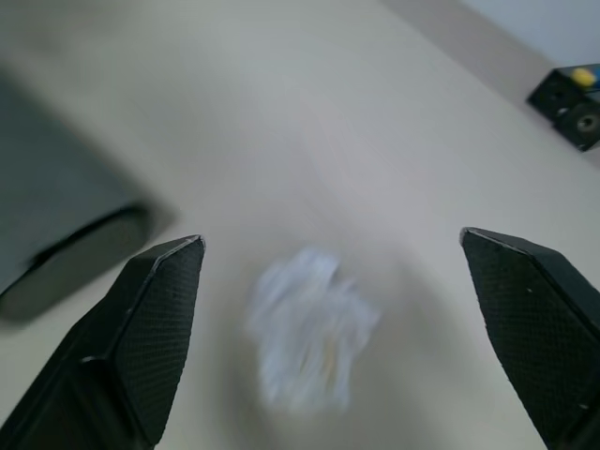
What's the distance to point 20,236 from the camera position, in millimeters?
Maybe 128 millimeters.
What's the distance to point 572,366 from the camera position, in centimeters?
It's roughly 6.2 centimeters from the lens.
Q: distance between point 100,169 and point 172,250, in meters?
My estimate is 0.103 meters.
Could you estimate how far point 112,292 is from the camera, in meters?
About 0.066 meters.
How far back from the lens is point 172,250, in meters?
Approximately 0.082 meters.
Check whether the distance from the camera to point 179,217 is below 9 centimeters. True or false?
False.
